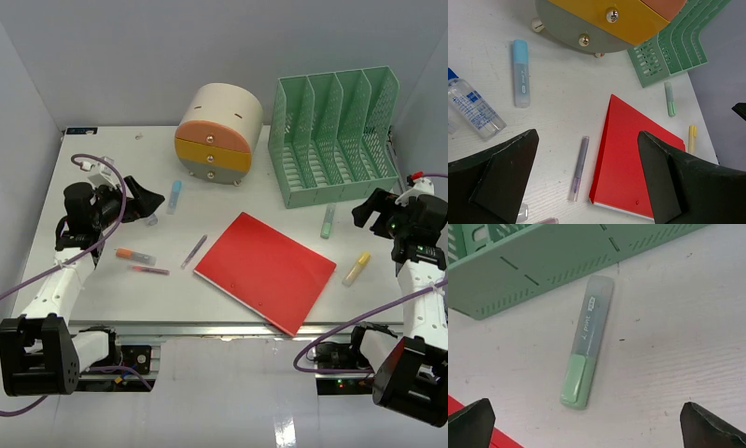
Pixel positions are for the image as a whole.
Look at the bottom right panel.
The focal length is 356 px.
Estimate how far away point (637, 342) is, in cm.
30.3
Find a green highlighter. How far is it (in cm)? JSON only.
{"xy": [586, 343], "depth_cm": 30.5}
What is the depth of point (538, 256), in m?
0.28
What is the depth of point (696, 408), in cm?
13.5
